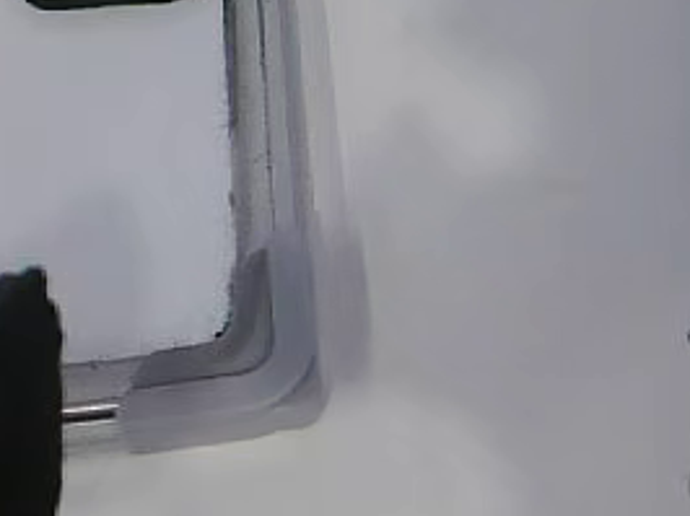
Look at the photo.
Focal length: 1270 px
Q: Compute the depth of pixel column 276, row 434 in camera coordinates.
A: Measured from the camera, pixel column 276, row 434 is 32.5 centimeters away.
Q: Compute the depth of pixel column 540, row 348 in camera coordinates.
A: Measured from the camera, pixel column 540, row 348 is 33.2 centimeters away.
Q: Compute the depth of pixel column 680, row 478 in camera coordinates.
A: Measured from the camera, pixel column 680, row 478 is 31.6 centimeters away.
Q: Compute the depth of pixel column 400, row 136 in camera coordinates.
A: Measured from the camera, pixel column 400, row 136 is 36.4 centimeters away.
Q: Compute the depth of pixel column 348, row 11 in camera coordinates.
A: Measured from the camera, pixel column 348, row 11 is 38.6 centimeters away.
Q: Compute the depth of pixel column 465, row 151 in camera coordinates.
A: Measured from the camera, pixel column 465, row 151 is 36.1 centimeters away.
